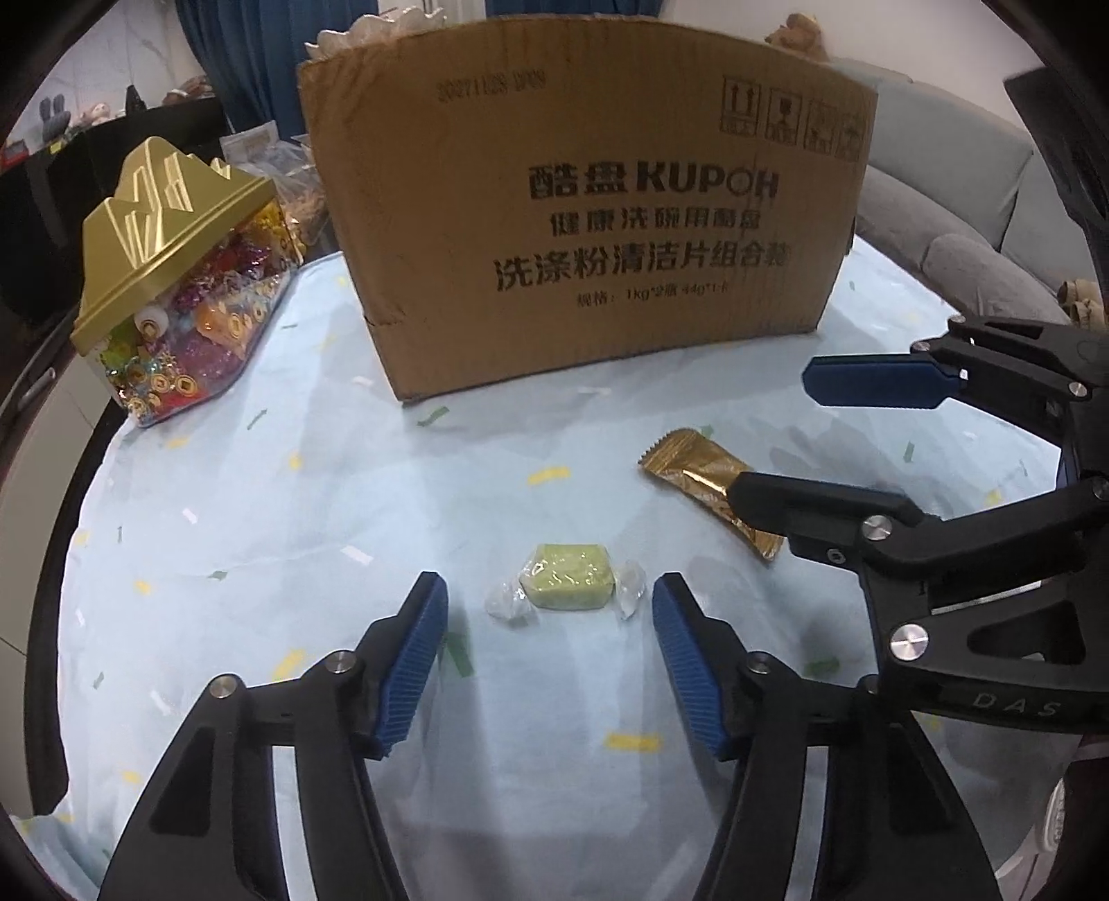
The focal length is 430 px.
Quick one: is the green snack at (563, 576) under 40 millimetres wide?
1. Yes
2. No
1. Yes
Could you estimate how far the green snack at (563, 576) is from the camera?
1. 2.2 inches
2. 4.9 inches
2. 4.9 inches
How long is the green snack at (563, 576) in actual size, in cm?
2.8 centimetres.
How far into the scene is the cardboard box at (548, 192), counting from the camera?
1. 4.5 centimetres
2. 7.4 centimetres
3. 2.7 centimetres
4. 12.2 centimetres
4. 12.2 centimetres
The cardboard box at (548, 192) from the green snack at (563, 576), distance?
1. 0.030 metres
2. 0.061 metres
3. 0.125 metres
3. 0.125 metres
